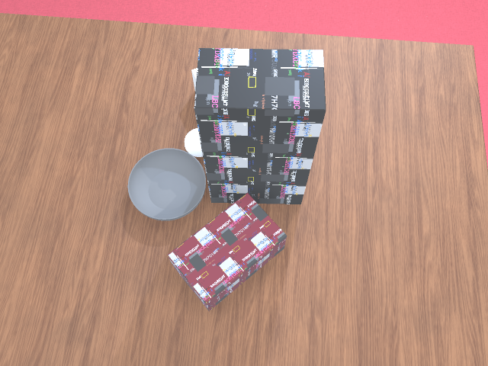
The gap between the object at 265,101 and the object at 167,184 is 0.7 centimetres.
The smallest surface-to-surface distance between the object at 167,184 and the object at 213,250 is 4.0 centimetres.
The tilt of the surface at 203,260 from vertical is 90°.
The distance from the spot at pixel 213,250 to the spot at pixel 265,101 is 22.7 centimetres.
